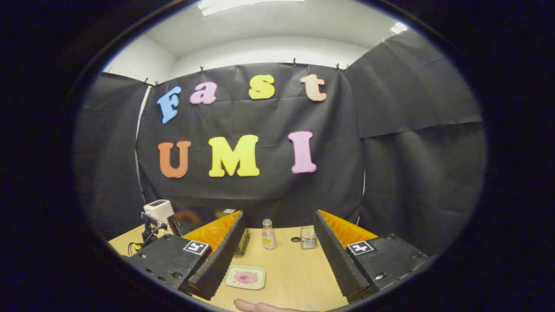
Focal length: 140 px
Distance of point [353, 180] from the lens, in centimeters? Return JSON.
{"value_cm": 90}
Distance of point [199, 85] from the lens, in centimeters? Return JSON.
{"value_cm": 84}
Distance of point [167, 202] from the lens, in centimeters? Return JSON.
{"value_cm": 71}
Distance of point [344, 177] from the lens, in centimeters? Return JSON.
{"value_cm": 90}
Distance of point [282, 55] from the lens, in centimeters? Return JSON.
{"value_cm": 96}
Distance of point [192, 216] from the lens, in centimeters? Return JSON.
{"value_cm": 51}
